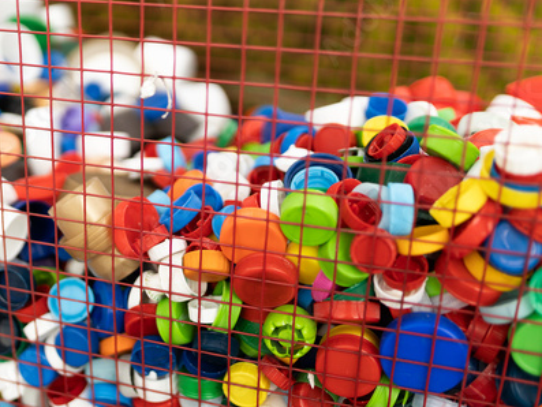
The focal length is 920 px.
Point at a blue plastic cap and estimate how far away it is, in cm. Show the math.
Pixel: (425, 353)
Opposite edges: (381, 342), (467, 363)
Size in pixels = sqrt((467 - 381)**2 + (363 - 342)**2) = 89 px
True size ~ 4.7 cm
Depth = focal length * true size / size in pixels = 920 * 4.7 / 89 = 48.6 cm
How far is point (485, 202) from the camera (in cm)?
46.4
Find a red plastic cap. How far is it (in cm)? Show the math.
Pixel: (348, 365)
Opposite edges: (320, 348), (377, 383)
Size in pixels = sqrt((377 - 320)**2 + (383 - 348)**2) = 67 px
True size ~ 3.6 cm
Depth = focal length * true size / size in pixels = 920 * 3.6 / 67 = 49.4 cm
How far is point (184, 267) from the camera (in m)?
0.51
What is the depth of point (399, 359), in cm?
49.0
